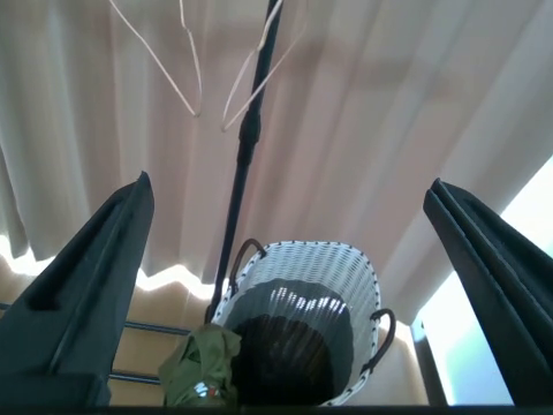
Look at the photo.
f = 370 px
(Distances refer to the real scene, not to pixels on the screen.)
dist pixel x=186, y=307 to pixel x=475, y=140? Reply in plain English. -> The vector from pixel x=186, y=307 to pixel x=475, y=140 has a length of 982 mm.
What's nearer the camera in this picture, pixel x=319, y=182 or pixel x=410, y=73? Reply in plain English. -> Measured from the camera, the closer of pixel x=319, y=182 and pixel x=410, y=73 is pixel x=410, y=73.
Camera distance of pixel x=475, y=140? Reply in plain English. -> The distance between the lens and pixel x=475, y=140 is 991 mm.
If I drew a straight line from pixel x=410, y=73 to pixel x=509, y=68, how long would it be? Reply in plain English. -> As the crow flies, pixel x=410, y=73 to pixel x=509, y=68 is 224 mm.
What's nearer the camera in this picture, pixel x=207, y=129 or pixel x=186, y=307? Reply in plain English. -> Of pixel x=207, y=129 and pixel x=186, y=307, nearest the camera position is pixel x=207, y=129.
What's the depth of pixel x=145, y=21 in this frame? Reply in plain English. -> In camera coordinates, pixel x=145, y=21 has a depth of 773 mm.
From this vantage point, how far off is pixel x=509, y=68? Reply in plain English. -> In camera coordinates, pixel x=509, y=68 has a depth of 863 mm.
